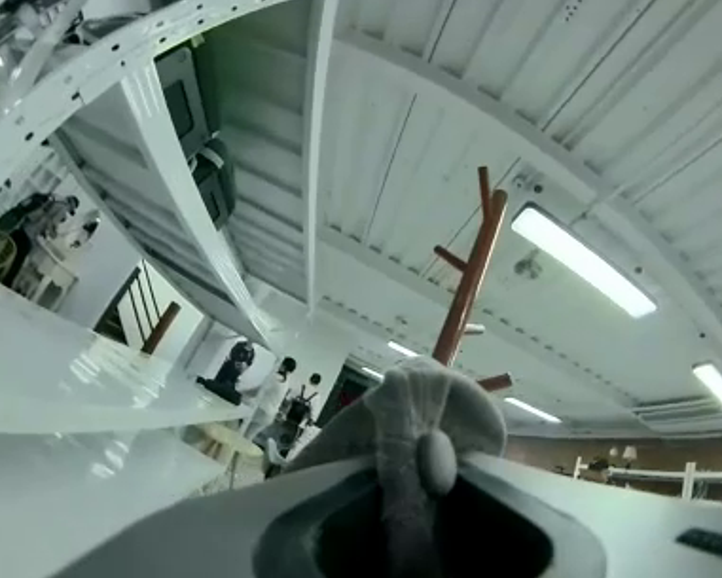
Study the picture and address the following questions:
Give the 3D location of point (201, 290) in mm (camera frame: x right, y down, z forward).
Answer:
(-632, 1, 1103)

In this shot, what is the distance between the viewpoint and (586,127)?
107.0 centimetres

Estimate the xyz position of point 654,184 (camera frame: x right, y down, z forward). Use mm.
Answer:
(1536, -619, 1010)

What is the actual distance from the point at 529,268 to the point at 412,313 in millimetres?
2241

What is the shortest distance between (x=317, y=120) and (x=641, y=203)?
1741 mm

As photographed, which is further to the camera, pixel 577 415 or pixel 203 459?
pixel 577 415

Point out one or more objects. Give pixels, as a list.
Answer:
- cap [421,442]

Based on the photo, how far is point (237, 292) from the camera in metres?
0.809

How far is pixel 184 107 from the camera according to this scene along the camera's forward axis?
0.470m

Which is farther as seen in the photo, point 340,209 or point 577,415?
point 577,415

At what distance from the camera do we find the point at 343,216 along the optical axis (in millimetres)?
2718

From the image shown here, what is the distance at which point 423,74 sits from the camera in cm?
119.8

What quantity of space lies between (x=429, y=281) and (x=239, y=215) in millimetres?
2000

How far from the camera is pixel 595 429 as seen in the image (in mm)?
3414

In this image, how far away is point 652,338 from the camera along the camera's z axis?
1.775 meters

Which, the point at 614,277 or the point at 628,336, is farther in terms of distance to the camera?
the point at 628,336

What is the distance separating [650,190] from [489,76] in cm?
107.9

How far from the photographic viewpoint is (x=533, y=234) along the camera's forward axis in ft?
4.465
